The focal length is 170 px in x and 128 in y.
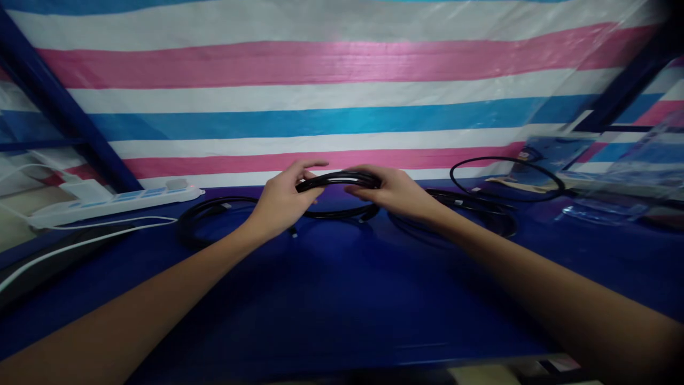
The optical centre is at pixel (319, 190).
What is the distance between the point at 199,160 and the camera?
450mm

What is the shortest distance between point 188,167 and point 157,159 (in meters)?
0.067

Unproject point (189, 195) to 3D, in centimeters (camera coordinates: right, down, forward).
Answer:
(-29.2, 1.5, 37.9)

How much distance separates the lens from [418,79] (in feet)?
1.175

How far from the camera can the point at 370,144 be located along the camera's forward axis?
440 millimetres

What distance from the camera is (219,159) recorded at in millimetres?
456

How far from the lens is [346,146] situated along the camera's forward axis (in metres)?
0.451

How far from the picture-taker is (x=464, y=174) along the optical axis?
1.631 feet

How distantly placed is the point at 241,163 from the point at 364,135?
0.350 metres

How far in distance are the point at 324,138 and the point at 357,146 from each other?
9.1cm

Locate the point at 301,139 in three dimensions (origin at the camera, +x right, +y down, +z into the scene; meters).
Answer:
(-0.048, -0.177, 0.435)

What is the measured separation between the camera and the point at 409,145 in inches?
17.25

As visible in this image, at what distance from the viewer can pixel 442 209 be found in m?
0.173

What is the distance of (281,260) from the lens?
281mm

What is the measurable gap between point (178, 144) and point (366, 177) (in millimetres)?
470

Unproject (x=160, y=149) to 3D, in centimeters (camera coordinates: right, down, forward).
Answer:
(-38.7, -13.2, 40.9)
